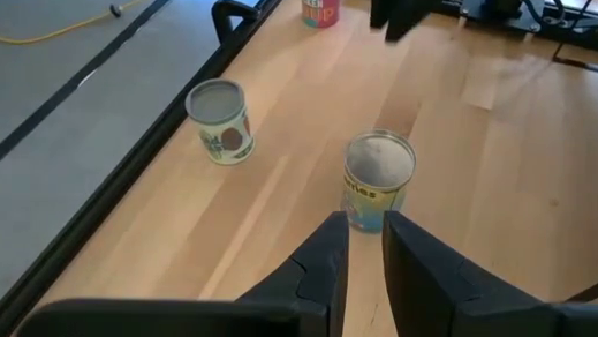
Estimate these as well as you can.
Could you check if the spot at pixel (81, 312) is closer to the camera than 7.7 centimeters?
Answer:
Yes.
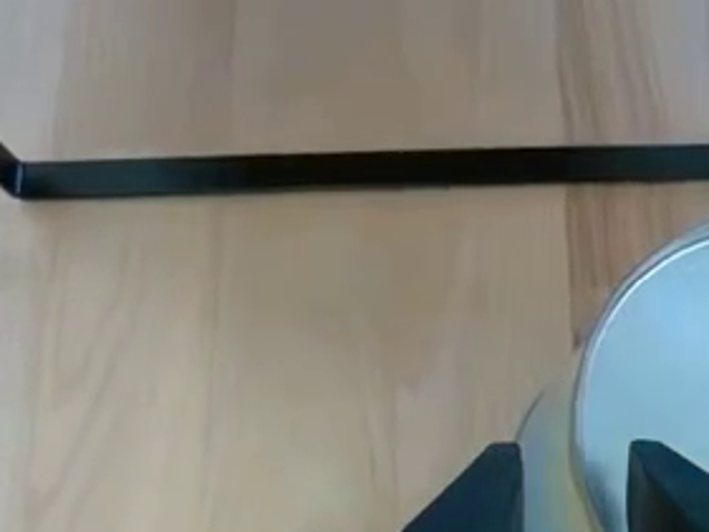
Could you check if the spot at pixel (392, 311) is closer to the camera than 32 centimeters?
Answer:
Yes.
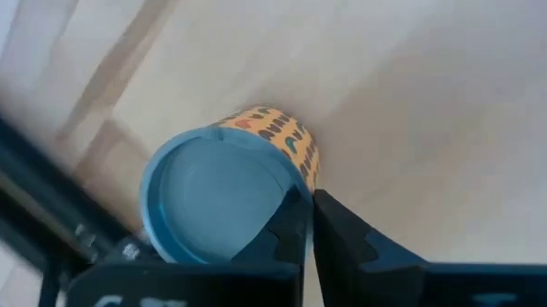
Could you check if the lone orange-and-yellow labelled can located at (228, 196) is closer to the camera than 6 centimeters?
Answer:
No.
